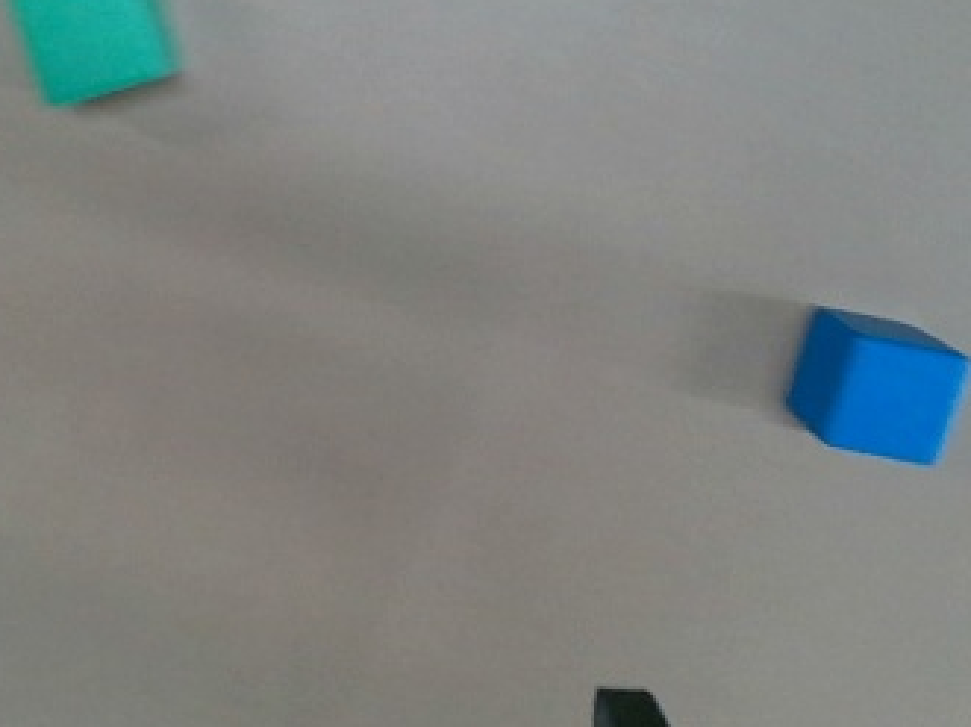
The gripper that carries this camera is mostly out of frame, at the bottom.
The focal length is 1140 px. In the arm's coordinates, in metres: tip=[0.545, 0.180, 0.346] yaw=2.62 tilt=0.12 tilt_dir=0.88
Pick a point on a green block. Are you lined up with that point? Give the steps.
Green block: at (92, 27)
Going straight down, the gripper lands at: (325, 246)
Error right in the image ≈ -0.086 m
Error up in the image ≈ 0.096 m
Image right, in the arm's axes = (cos(yaw), sin(yaw)) = (cos(2.62), sin(2.62)) = (-0.867, 0.498)
Image up, in the arm's axes = (-sin(yaw), cos(yaw)) = (-0.498, -0.867)
Move = error right × image right + error up × image up = -0.086 × (-0.867, 0.498) + 0.096 × (-0.498, -0.867) = (0.027, -0.126) m
New position = tip + move = (0.545, 0.180) + (0.027, -0.126) = (0.572, 0.054) m
Distance to move = √(0.027² + (-0.126)²) = 0.129 m
Lined up (within 0.02 m)? 0.129 ≥ 0.02, so no
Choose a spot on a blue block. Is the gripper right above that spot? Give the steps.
Blue block: at (881, 384)
Going straight down, the gripper lands at: (325, 246)
Error right in the image ≈ 0.229 m
Error up in the image ≈ -0.051 m
Image right, in the arm's axes = (cos(yaw), sin(yaw)) = (cos(2.62), sin(2.62)) = (-0.867, 0.498)
Image up, in the arm's axes = (-sin(yaw), cos(yaw)) = (-0.498, -0.867)
Move = error right × image right + error up × image up = 0.229 × (-0.867, 0.498) + (-0.051) × (-0.498, -0.867) = (-0.173, 0.158) m
New position = tip + move = (0.545, 0.180) + (-0.173, 0.158) = (0.372, 0.338) m
Distance to move = √((-0.173)² + 0.158²) = 0.234 m
Lined up (within 0.02 m)? 0.234 ≥ 0.02, so no
